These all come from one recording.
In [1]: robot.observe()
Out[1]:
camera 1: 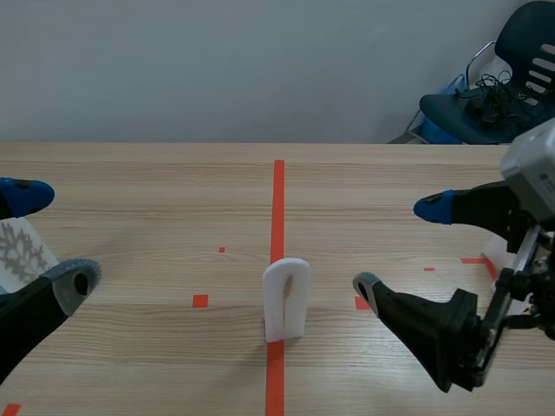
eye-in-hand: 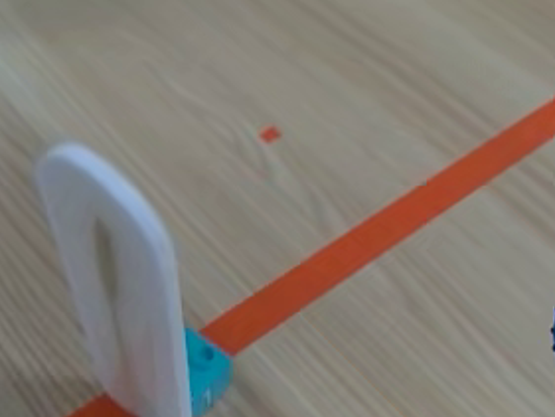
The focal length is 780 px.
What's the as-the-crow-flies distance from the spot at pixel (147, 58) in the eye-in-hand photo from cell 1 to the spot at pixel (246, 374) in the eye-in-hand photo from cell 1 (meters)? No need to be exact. 0.21 m
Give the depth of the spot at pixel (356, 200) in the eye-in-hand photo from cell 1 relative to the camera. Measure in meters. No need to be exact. 0.38 m
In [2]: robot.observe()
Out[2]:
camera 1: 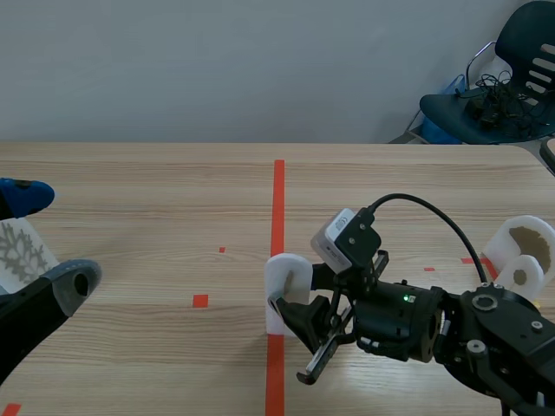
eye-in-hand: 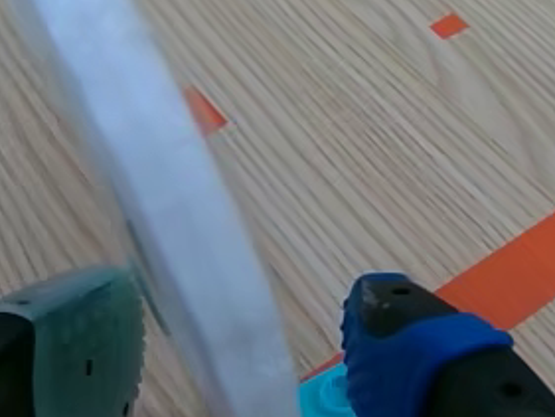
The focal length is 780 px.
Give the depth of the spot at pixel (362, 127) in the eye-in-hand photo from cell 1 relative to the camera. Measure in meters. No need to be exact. 0.42 m
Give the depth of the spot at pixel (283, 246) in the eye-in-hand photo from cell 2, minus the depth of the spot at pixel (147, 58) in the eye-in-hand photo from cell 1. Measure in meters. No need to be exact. -0.24 m
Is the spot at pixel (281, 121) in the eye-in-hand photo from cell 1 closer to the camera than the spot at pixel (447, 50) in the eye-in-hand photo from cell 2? no
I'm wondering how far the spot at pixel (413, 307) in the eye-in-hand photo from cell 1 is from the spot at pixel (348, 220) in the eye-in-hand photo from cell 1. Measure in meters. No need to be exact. 0.06 m
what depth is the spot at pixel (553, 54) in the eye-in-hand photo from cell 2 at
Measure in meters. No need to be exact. 0.24 m
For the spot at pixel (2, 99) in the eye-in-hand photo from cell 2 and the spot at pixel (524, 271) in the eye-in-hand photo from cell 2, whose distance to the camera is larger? the spot at pixel (2, 99) in the eye-in-hand photo from cell 2
